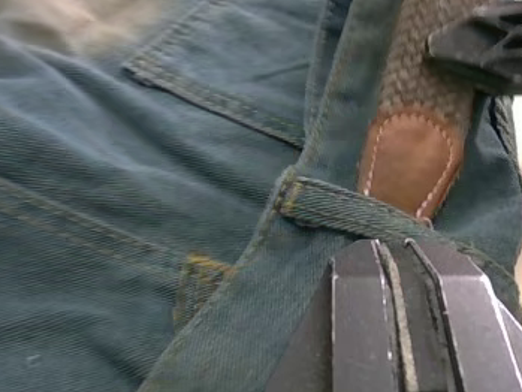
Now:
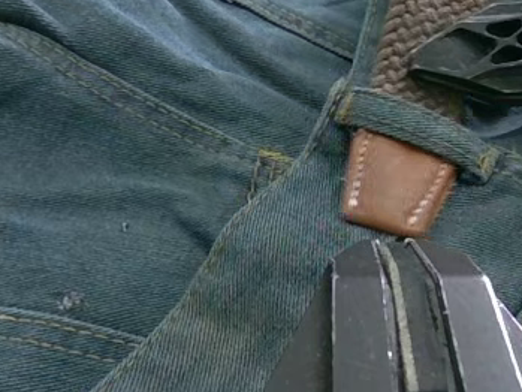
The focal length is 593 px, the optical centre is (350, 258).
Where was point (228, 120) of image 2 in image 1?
[148, 224]
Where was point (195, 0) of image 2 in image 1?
[110, 88]
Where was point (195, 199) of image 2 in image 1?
[113, 320]
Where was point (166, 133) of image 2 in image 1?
[79, 245]
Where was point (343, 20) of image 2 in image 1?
[272, 96]
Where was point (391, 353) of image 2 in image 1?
on the gripper
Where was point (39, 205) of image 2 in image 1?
out of view
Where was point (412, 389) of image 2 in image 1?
on the gripper
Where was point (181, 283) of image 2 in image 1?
out of view
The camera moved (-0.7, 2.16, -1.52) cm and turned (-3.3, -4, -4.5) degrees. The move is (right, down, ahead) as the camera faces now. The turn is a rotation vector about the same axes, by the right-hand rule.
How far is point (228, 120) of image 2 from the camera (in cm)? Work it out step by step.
Match in image 1: (148, 224)
Lens distortion: small
With the camera's turn undone = (148, 224) rotated by (3.3, 4, 4.5) degrees = (197, 177)
Shift in y = 177 − 120 = 57 px
Pixels from centre = 177 − 258 = -81 px
Depth = (focal length × move down − pixels from centre × move ahead) / shift = (593 × 2.16 − (-81) × (-1.52)) / 57 = (1280.88 − 123.12) / 57 = 1157.76 / 57 = 20.3 cm
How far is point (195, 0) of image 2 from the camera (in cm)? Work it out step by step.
Match in image 1: (110, 88)
Lens distortion: small
With the camera's turn undone = (110, 88) rotated by (3.3, 4, 4.5) degrees = (168, 38)
Shift in y = 38 − 0 = 38 px
Pixels from centre = 38 − 258 = -220 px
Depth = (focal length × move down − pixels from centre × move ahead) / shift = (593 × 2.16 − (-220) × (-1.52)) / 38 = (1280.88 − 334.4) / 38 = 946.48 / 38 = 24.9 cm
